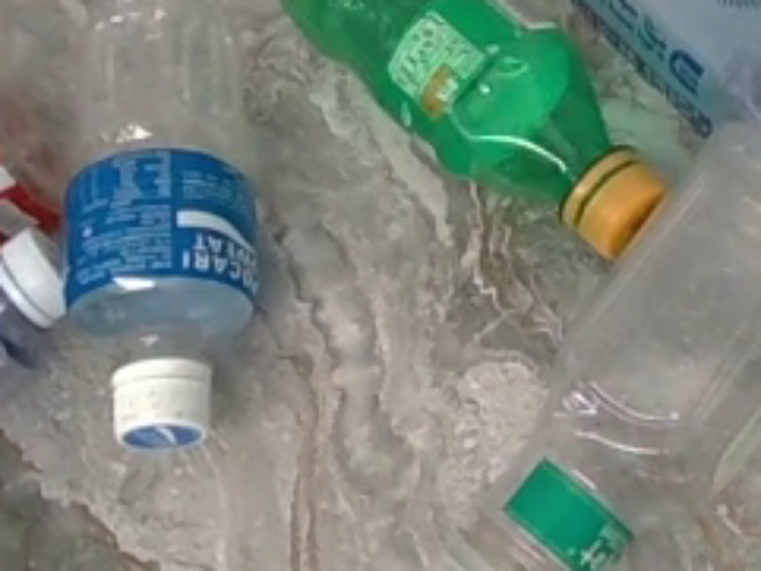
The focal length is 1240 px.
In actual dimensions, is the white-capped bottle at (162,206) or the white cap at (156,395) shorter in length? the white cap
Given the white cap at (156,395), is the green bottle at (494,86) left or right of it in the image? right
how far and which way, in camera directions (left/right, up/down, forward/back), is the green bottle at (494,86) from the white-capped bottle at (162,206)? right: 10.5 centimeters, up: 3.8 centimeters and back: 0.6 centimeters
